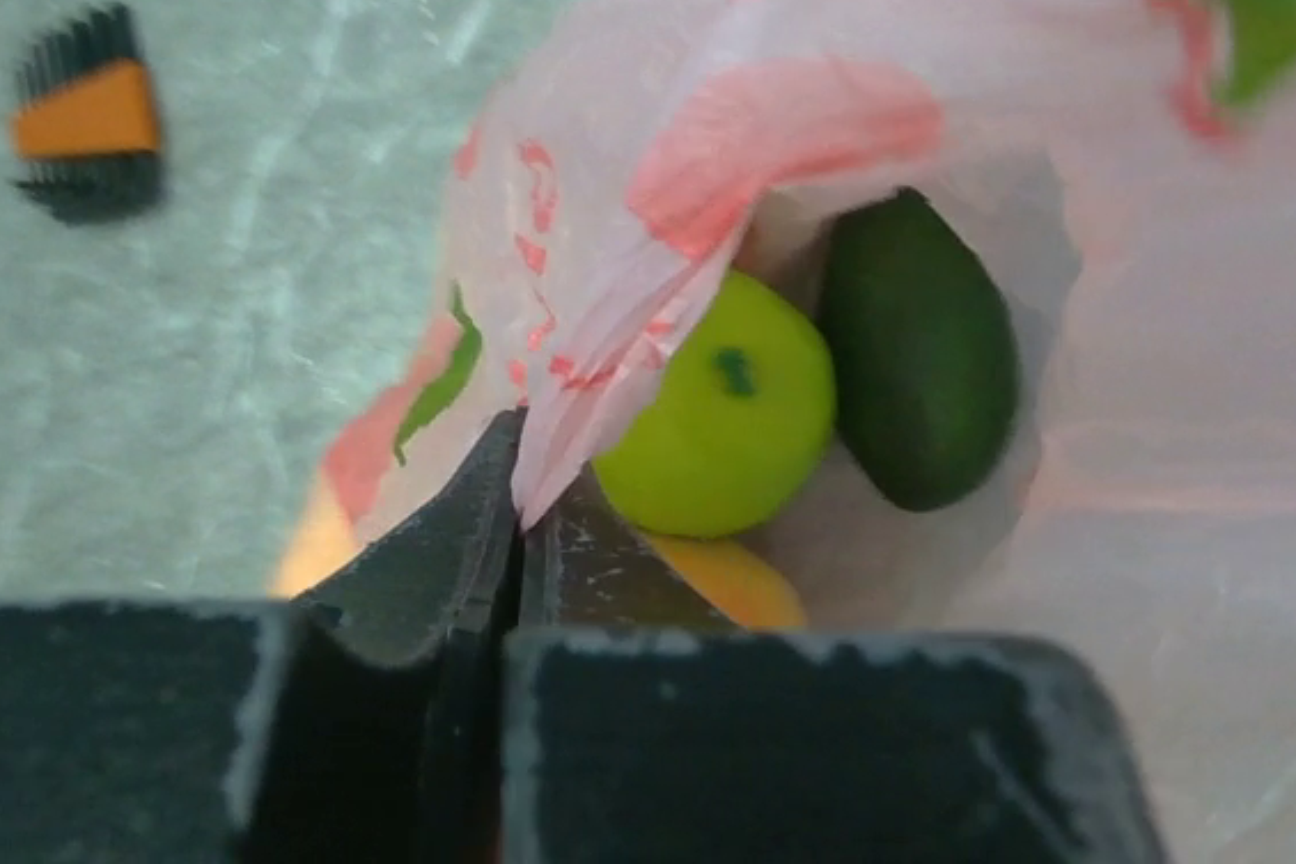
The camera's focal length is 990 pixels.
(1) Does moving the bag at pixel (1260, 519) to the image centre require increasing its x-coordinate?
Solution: no
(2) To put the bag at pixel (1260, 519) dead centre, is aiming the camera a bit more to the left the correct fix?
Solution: no
